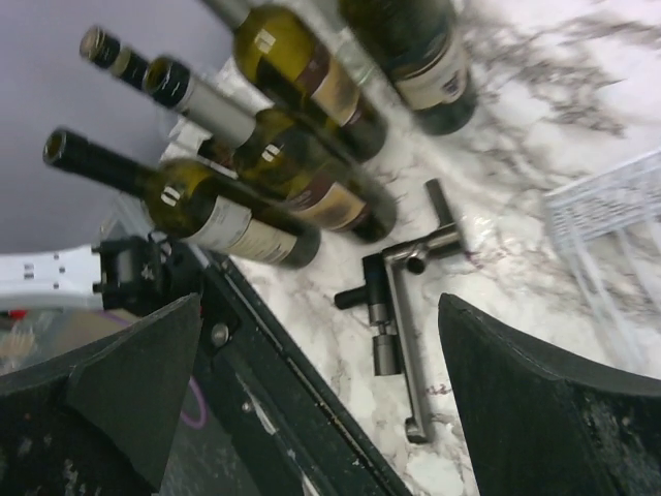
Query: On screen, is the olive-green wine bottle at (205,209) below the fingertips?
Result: no
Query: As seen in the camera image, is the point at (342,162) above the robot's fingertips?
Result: yes
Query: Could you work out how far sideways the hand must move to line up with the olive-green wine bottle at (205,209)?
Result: left 104mm
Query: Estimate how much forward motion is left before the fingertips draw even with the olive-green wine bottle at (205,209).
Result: 170mm
